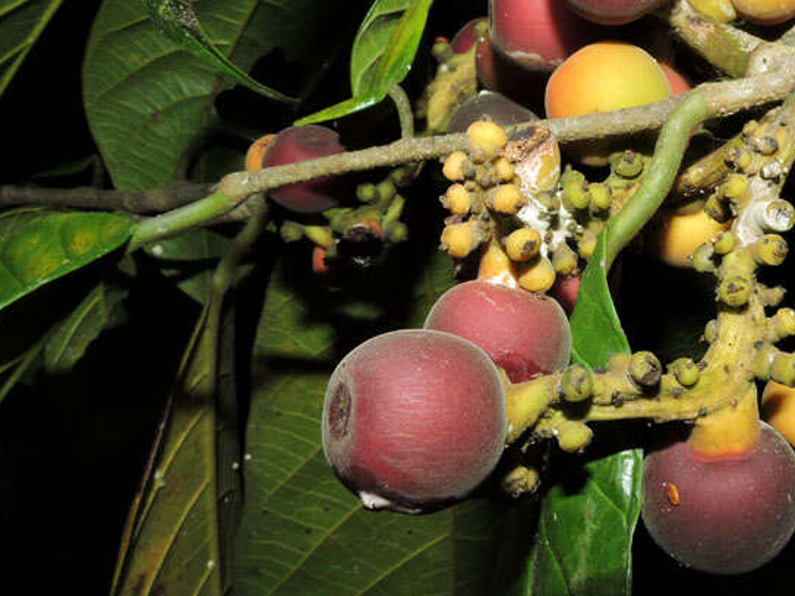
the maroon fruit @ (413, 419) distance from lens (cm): 13.0
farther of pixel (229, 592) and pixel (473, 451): pixel (229, 592)
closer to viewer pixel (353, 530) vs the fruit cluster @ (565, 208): fruit cluster @ (565, 208)
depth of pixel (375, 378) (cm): 13.3
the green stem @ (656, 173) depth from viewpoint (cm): 13.8
